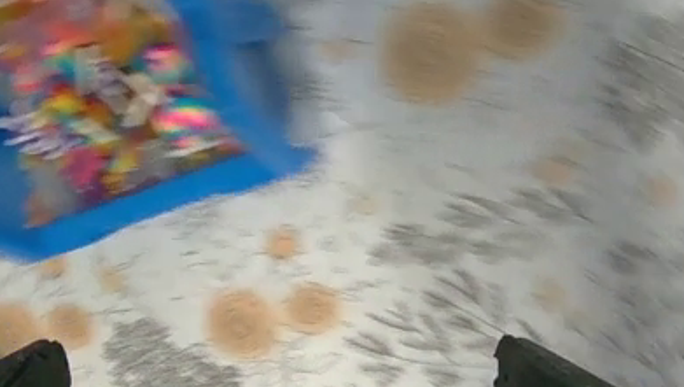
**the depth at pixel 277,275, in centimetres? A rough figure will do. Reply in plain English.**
Measured from the camera, pixel 277,275 is 40 cm away.

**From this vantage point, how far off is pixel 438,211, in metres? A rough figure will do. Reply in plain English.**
The estimated depth of pixel 438,211 from the camera is 0.38 m.

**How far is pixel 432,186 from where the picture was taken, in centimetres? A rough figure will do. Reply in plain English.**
The camera sees pixel 432,186 at a depth of 37 cm.

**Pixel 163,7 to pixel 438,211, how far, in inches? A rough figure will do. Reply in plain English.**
Measured point to point, pixel 163,7 and pixel 438,211 are 6 in apart.

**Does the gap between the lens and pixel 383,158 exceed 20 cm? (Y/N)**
Y.

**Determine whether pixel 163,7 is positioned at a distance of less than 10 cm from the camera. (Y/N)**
N.

